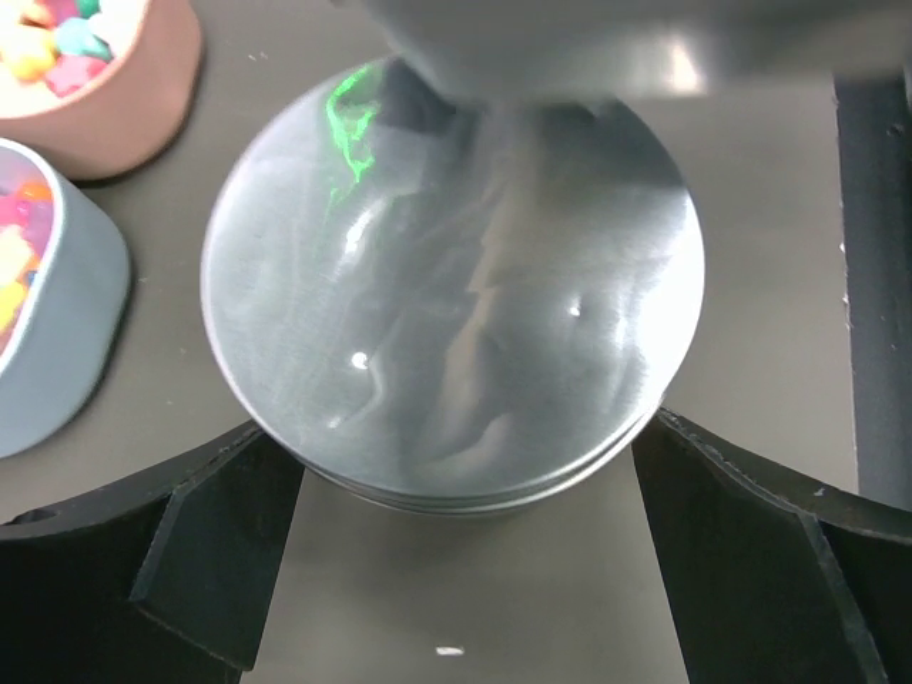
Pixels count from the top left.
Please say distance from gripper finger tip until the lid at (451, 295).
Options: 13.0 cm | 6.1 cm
6.1 cm

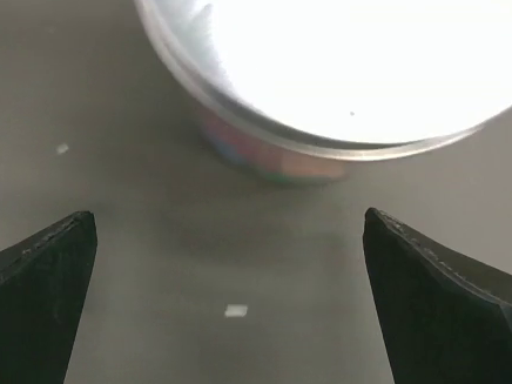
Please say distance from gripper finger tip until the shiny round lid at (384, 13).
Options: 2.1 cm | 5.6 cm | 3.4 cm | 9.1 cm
9.1 cm

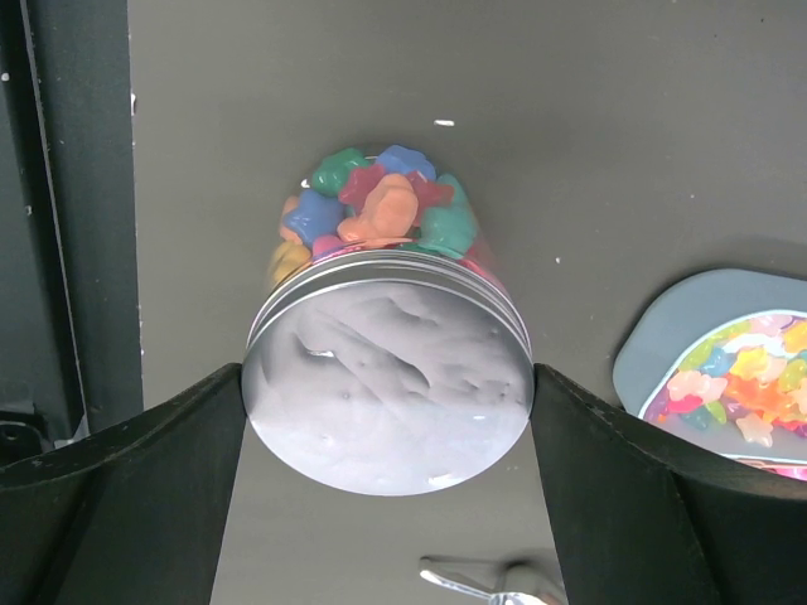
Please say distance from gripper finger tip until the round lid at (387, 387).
1.7 cm.

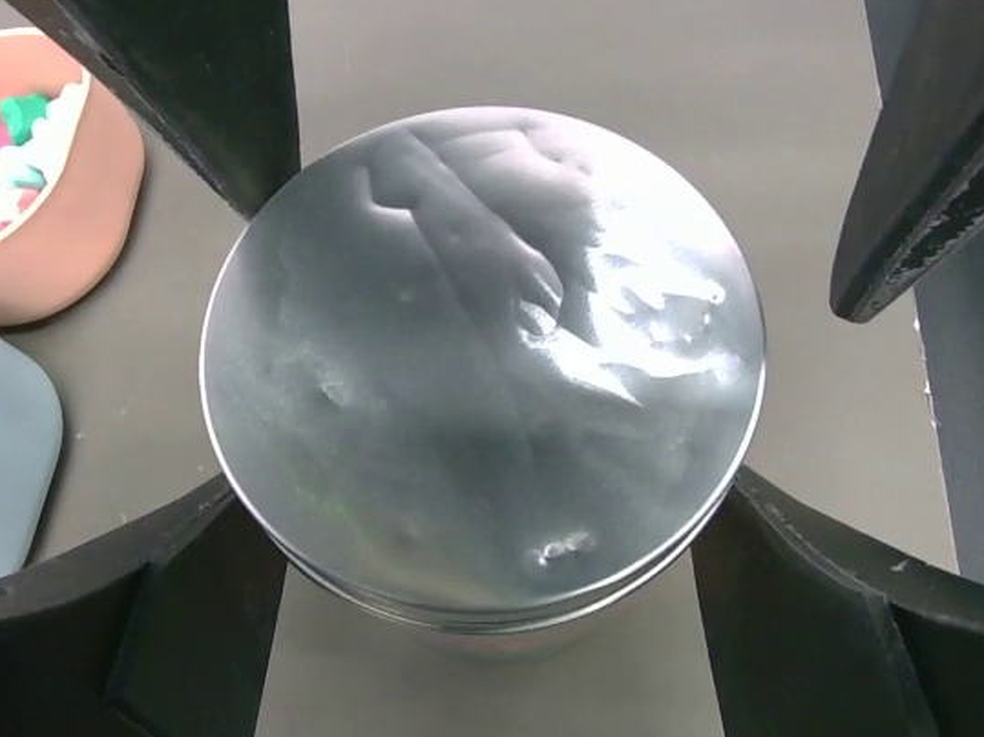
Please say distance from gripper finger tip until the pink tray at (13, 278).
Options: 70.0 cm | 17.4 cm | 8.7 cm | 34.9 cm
17.4 cm

